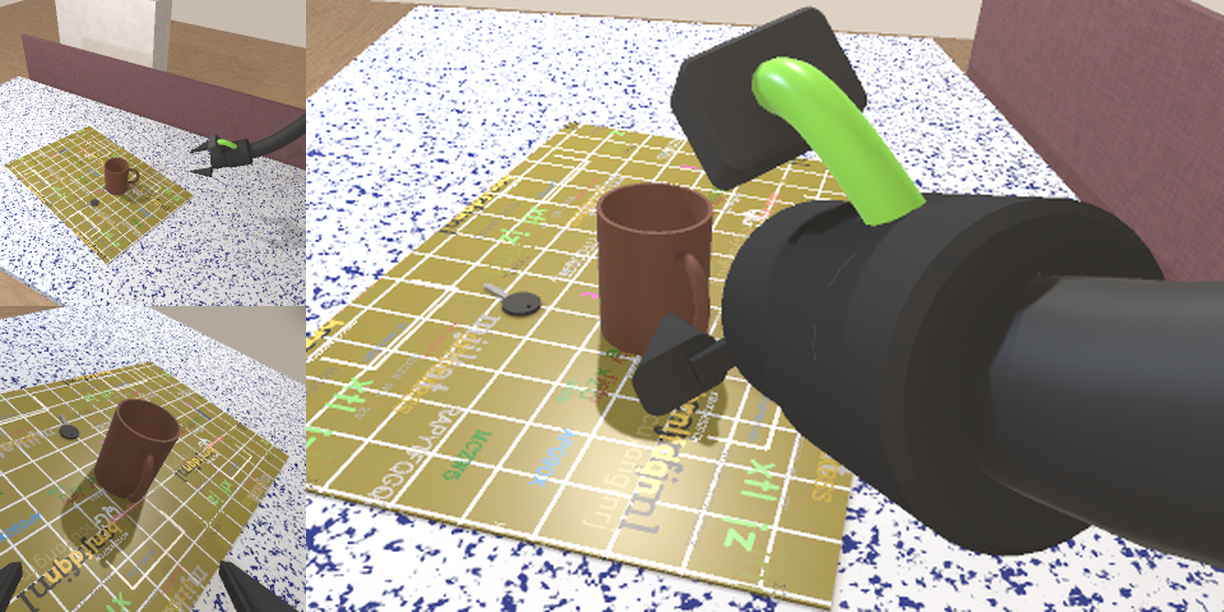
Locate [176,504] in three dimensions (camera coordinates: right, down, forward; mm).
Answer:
(30, 61, 388)

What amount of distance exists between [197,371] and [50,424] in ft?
1.644

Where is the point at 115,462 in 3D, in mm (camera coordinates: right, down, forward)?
(-44, 5, 328)

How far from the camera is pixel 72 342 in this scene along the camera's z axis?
2.072 ft

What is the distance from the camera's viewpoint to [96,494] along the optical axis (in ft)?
1.131

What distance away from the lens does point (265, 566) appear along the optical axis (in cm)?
37.5

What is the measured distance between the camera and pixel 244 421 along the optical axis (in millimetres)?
668

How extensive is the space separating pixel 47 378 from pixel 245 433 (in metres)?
0.407

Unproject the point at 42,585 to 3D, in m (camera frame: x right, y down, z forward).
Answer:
(-0.099, 0.112, 0.247)

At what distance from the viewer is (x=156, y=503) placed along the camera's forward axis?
376 millimetres

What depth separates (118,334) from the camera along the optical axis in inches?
30.48

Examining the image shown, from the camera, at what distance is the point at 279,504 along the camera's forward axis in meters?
0.485

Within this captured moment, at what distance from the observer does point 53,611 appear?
0.236 m

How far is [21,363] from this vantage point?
49.2 centimetres
